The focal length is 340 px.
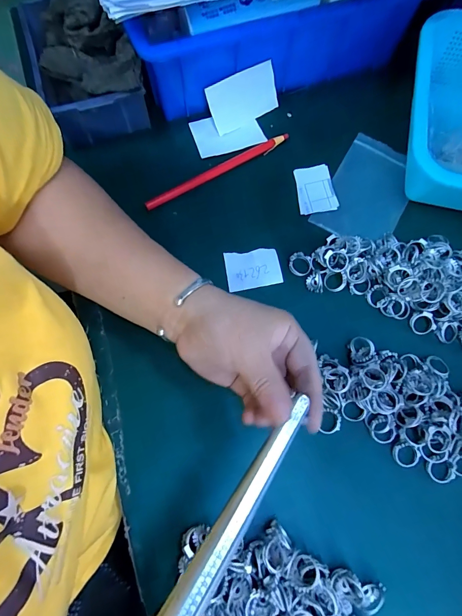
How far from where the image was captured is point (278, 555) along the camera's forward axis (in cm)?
25.4

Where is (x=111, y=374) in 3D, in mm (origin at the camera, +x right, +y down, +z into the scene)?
(-106, 59, 299)

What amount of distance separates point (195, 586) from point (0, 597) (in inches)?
3.68

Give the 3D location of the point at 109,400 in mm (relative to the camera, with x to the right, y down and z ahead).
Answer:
(-106, 80, 292)

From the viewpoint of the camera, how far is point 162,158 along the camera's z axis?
1.183 feet

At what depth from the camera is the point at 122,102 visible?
1.040 ft

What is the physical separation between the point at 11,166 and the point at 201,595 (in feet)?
0.861

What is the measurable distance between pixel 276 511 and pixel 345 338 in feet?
0.525

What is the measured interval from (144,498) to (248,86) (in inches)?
15.76

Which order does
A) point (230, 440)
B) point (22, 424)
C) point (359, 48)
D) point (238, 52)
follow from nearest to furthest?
point (22, 424) < point (230, 440) < point (238, 52) < point (359, 48)

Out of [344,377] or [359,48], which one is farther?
[359,48]

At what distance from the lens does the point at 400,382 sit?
28.9 cm

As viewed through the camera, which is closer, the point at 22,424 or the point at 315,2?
the point at 22,424

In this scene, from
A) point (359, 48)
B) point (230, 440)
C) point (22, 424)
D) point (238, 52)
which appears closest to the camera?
point (22, 424)

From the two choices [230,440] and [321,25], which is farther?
[321,25]

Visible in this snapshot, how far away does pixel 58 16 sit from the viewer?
34.1 centimetres

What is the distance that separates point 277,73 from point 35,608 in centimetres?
46.2

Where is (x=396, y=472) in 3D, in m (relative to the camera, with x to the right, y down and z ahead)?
(0.142, 0.141, 0.288)

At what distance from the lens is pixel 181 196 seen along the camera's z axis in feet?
1.128

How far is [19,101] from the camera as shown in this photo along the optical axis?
0.195 meters

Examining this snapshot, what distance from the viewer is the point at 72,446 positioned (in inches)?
7.49

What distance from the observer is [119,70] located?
309 millimetres

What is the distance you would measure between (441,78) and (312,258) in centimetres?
22.3
